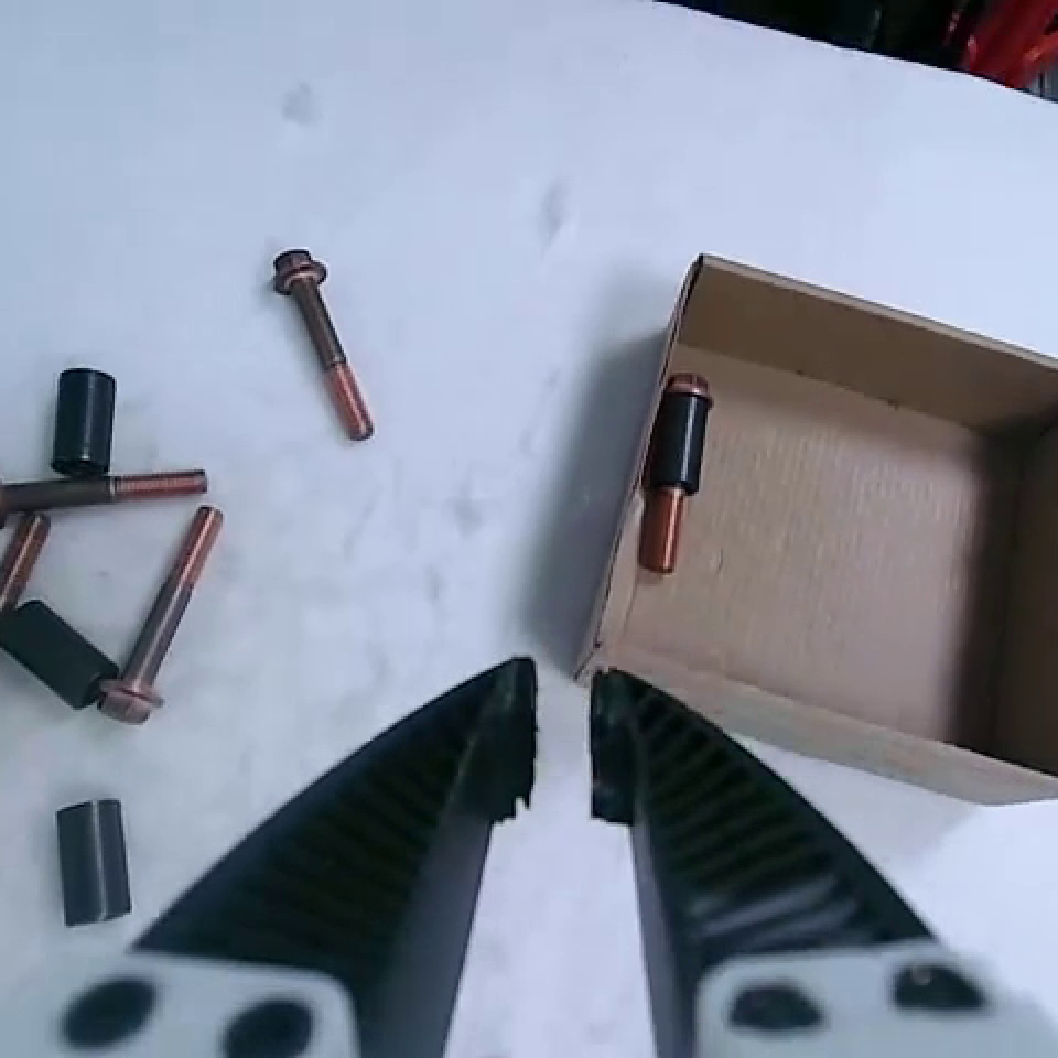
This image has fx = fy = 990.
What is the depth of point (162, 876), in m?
0.30
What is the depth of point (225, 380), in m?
0.35
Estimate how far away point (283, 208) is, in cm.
38.0
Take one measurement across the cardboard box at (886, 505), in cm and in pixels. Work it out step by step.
True size ≈ 15.2 cm
Endpoints: (817, 756), (937, 325)
Apparent size = √((937 − 817)² + (756 − 325)²) = 447 px
